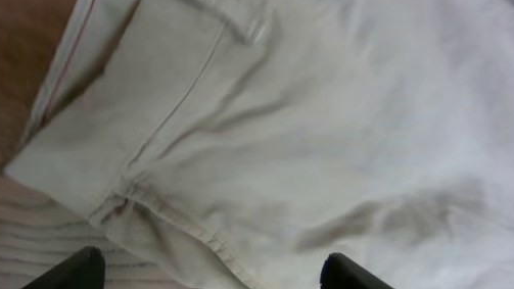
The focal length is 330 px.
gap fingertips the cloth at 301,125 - 12.0 cm
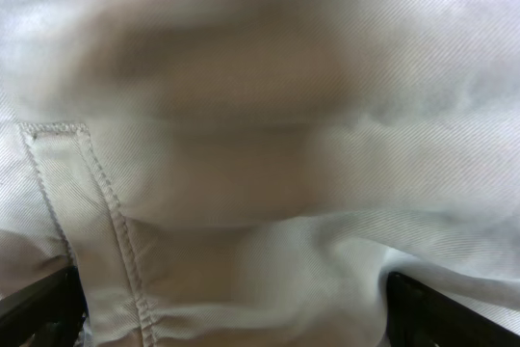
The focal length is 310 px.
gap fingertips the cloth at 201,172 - 3.8 cm
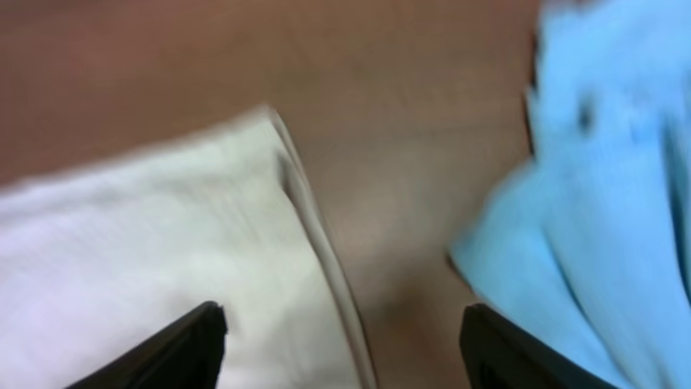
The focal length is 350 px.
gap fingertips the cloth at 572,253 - 12.8 cm
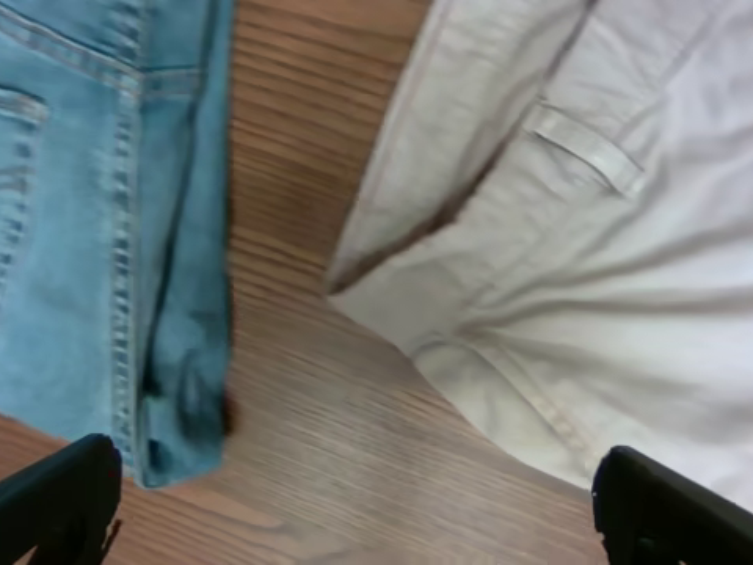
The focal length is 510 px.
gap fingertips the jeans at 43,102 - 21.6 cm
